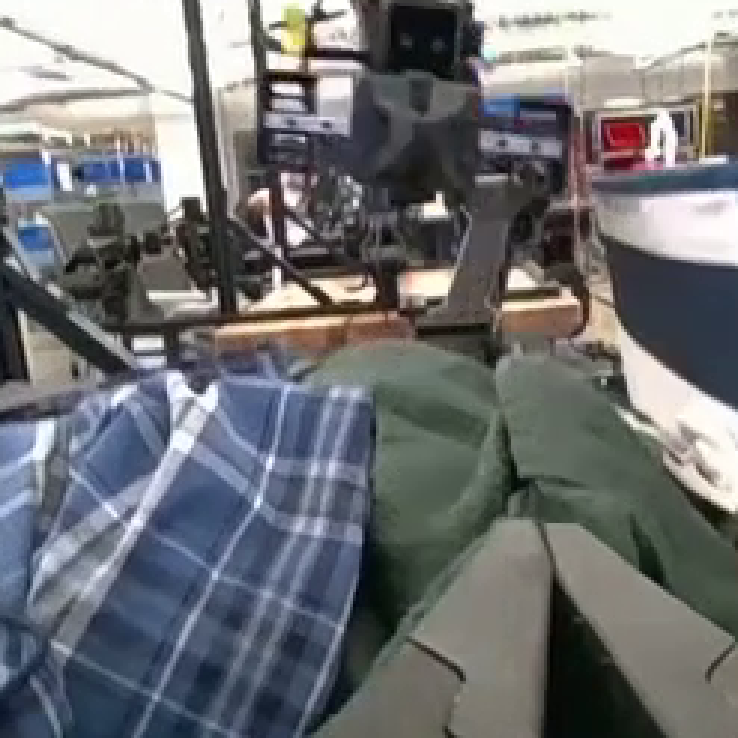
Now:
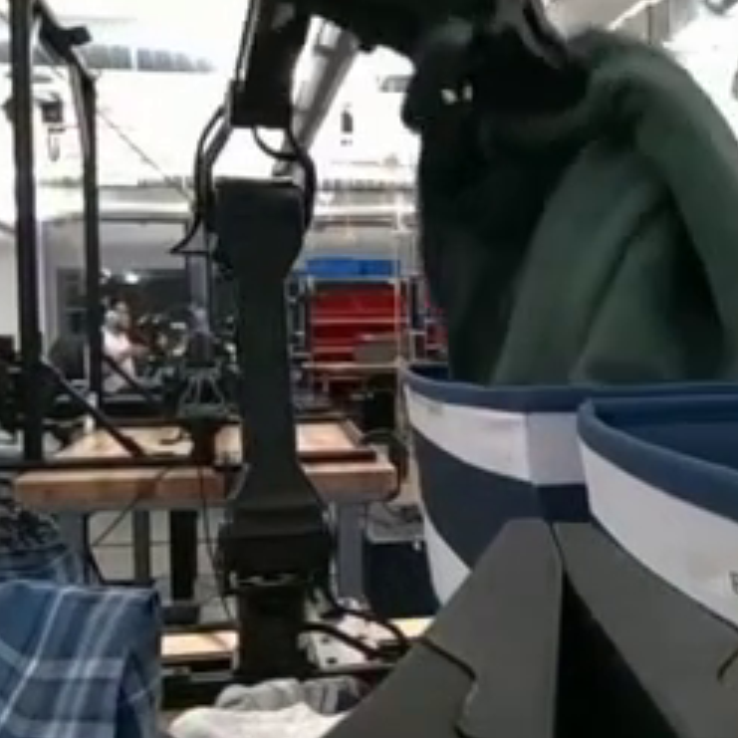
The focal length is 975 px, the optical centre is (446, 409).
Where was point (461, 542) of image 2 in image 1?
[663, 349]
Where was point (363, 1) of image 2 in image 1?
moved
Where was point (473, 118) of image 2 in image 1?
moved
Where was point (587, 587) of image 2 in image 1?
on the gripper
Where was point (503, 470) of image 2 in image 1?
[714, 257]
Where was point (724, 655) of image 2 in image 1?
on the gripper
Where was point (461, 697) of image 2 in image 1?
on the gripper
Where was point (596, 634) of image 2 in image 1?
on the gripper
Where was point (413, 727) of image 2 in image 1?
on the gripper
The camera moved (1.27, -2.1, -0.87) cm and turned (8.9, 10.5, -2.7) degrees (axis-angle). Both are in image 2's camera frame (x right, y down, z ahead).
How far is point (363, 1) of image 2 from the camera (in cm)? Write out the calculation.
Same point in image 1: it moved, so can't triangulate
Depth ~ 53.7 cm
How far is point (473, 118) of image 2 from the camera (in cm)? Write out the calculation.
Same point in image 1: it moved, so can't triangulate
Depth ~ 53.9 cm
